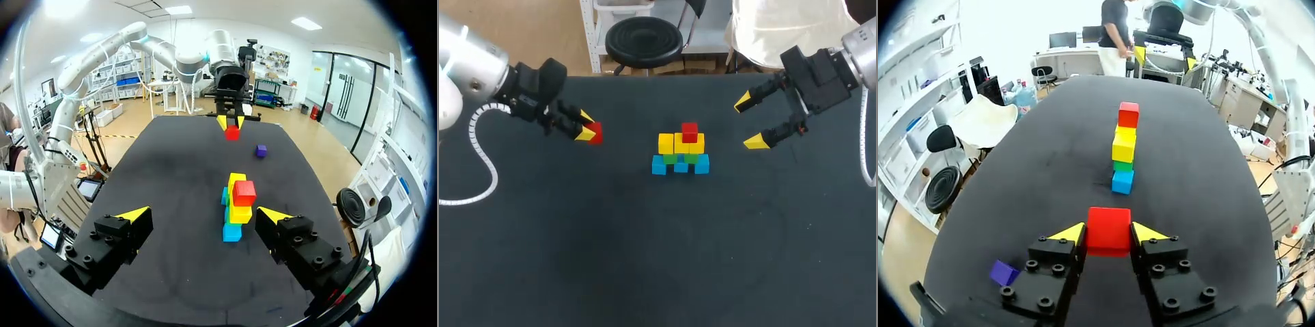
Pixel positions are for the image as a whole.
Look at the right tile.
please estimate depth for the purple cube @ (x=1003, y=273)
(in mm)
148 millimeters

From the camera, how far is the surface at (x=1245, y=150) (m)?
1.347 meters

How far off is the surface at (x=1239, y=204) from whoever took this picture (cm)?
22.5 centimeters

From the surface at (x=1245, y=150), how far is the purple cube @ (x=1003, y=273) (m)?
2.278 meters

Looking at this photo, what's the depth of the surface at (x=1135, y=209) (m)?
0.248 meters

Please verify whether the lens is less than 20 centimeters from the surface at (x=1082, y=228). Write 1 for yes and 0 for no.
1

